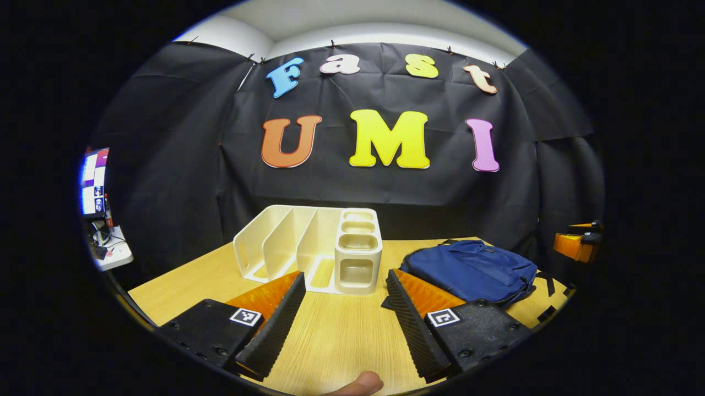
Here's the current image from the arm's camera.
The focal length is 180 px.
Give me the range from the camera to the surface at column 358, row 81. 0.689 m
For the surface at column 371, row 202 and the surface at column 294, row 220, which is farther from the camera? the surface at column 371, row 202
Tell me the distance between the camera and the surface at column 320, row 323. 0.242 m
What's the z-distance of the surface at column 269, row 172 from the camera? 0.739 m
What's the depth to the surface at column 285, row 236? 0.461 m
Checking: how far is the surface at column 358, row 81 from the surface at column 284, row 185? 0.695 m
